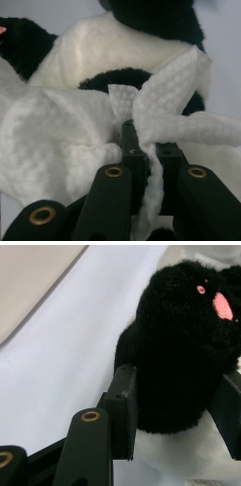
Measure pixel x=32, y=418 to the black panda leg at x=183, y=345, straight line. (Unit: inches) 7 inches.
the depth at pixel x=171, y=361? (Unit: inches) 3 inches.
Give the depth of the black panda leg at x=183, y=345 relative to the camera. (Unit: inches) 3 inches.
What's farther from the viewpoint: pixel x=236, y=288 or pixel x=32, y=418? Pixel x=32, y=418.
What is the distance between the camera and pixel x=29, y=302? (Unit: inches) 10 inches.
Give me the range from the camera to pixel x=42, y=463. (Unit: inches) 3 inches.
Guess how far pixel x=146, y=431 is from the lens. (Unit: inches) 4 inches.
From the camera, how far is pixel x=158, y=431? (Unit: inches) 4 inches.
